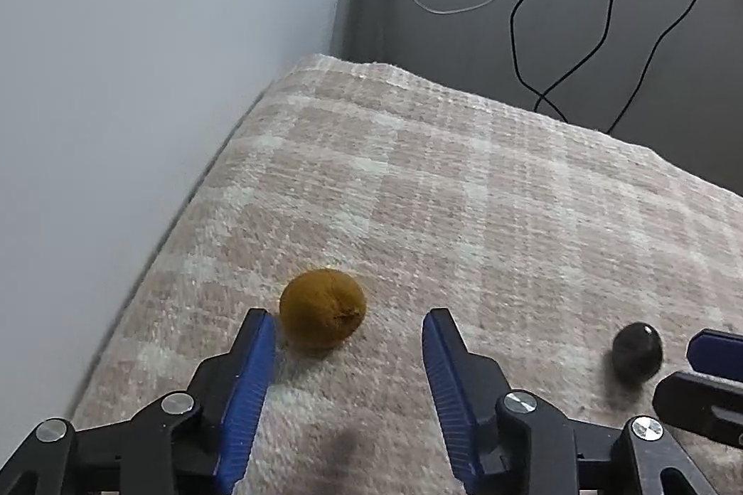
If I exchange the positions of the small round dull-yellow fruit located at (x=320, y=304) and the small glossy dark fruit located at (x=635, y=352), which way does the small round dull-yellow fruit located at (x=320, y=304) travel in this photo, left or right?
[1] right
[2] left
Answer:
[1]
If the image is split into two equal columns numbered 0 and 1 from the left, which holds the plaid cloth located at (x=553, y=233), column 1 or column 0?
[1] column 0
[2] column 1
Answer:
[2]
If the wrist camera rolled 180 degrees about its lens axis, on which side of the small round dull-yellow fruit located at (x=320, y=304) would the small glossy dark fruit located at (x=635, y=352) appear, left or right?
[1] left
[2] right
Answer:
[1]
